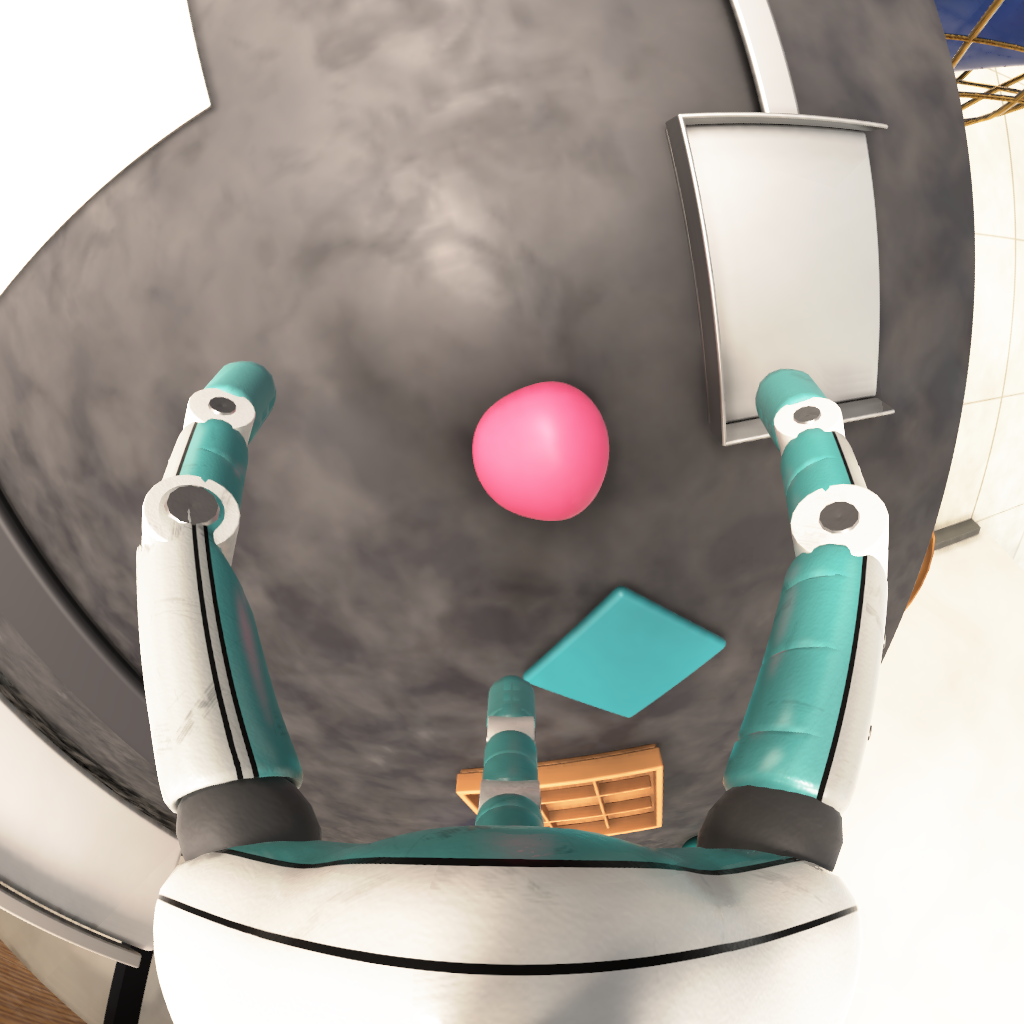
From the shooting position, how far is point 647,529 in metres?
0.218

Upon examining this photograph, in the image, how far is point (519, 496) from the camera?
158 mm

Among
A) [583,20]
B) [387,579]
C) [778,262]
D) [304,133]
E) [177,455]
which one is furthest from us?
[387,579]

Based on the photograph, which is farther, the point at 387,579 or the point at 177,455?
the point at 387,579

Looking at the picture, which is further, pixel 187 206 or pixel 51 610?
pixel 51 610

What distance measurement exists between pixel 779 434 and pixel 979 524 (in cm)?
194.9

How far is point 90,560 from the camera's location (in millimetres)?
237

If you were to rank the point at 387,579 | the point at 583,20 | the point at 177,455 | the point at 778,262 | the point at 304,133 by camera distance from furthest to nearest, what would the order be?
the point at 387,579
the point at 778,262
the point at 304,133
the point at 583,20
the point at 177,455

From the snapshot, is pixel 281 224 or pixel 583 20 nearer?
pixel 583 20

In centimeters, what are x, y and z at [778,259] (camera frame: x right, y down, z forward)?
(10.1, -9.6, 14.5)

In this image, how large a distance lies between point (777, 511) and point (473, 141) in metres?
0.209

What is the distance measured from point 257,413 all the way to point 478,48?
5.61 inches

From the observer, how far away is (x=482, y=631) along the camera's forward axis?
257 mm

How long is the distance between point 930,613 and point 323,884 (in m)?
1.586

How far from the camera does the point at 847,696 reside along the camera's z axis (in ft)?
0.152

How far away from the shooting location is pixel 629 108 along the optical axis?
12.0 centimetres

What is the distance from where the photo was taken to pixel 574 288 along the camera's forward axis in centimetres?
15.9

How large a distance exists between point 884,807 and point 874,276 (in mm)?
1115

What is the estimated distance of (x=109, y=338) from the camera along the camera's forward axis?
0.522 ft

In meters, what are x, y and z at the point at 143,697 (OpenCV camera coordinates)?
(-0.316, 0.159, 0.304)

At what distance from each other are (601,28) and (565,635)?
11.00 inches

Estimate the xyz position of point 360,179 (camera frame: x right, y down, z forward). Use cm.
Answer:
(-5.3, -11.7, 13.5)

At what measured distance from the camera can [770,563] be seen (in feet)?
0.757
